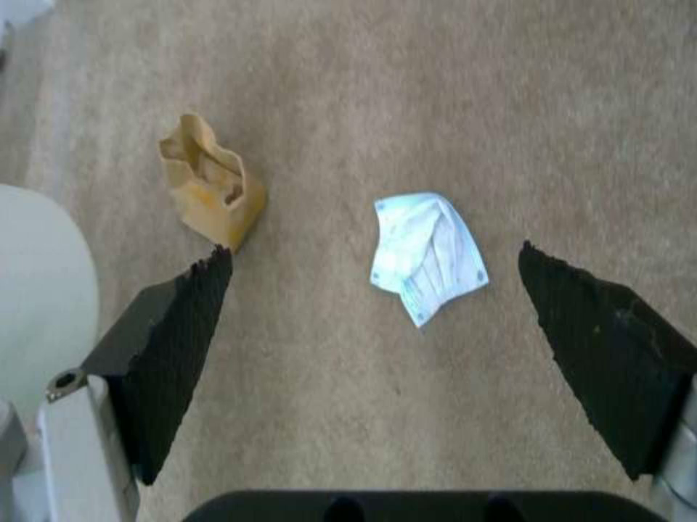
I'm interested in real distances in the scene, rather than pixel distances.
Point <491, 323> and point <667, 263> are 7 inches apart.
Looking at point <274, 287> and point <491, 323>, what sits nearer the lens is point <491, 323>.
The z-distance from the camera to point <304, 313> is 18 inches.
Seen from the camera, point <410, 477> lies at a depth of 15 inches.
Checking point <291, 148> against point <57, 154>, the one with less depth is point <291, 148>.
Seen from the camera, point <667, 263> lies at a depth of 13 inches.
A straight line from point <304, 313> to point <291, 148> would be 7 inches long.
